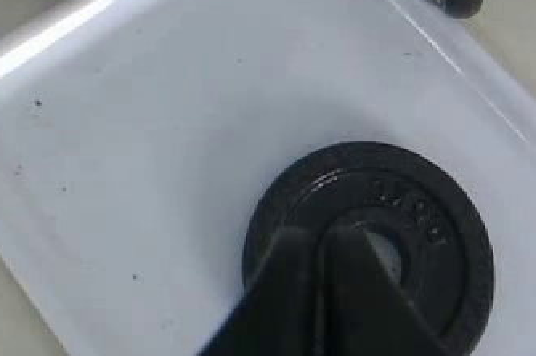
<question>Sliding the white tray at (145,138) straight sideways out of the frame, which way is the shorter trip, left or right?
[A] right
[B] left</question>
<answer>[B] left</answer>
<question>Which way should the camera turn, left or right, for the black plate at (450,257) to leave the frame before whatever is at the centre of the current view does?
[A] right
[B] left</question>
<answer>[B] left</answer>
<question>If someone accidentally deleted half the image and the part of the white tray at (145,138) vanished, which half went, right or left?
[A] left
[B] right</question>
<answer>[A] left</answer>
